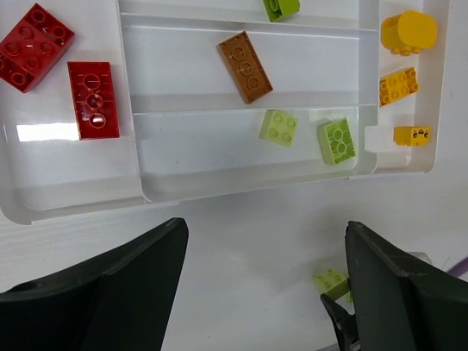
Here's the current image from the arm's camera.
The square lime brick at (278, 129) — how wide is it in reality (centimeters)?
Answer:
3.6 cm
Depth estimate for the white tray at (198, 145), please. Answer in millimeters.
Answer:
345 mm
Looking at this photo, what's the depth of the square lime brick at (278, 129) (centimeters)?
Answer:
35.7 cm
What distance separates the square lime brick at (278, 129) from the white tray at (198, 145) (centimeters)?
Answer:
8.5 cm
